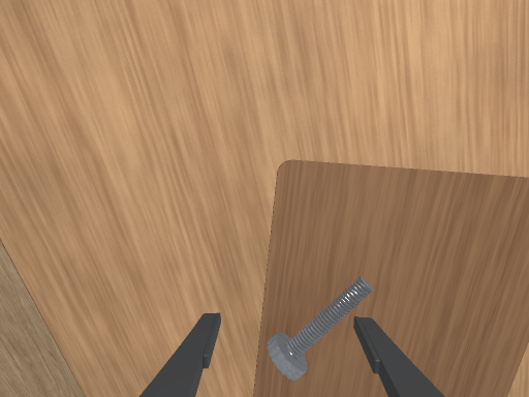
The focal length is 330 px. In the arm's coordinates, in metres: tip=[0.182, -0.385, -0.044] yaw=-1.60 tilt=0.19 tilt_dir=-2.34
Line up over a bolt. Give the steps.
Bolt: at (294, 347)
Spot straight below the gripper: (276, 280)
Gap right in the image: about 0.010 m
Gap up in the image: about -0.038 m
Image right, in the arm's axes = (cos(yaw), sin(yaw)) = (cos(-1.60), sin(-1.60)) = (-0.029, -1.000)
Image up, in the arm's axes = (-sin(yaw), cos(yaw)) = (1.000, -0.029)
Move = gap right * image right + gap up * image up = 0.010 * (-0.029, -1.000) + (-0.038) * (1.000, -0.029) = (-0.038, -0.009) m
Goal = tip + move = (0.182, -0.385) + (-0.038, -0.009) = (0.144, -0.394) m
Length of the move = sqrt((-0.038)^2 + (-0.009)^2) = 0.039 m
Lined up before the move (within 0.02 m)? 0.039 >= 0.02, so no
